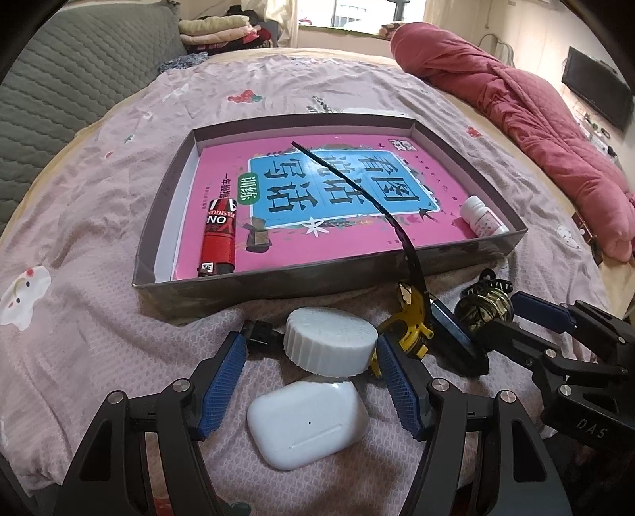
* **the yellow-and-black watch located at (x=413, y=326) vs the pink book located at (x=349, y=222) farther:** The pink book
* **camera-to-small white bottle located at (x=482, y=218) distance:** 16.7 centimetres
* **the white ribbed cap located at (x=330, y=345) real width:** 4.6 centimetres
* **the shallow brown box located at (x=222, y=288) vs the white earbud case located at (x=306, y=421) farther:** The shallow brown box
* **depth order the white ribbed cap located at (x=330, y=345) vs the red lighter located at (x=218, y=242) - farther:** The red lighter
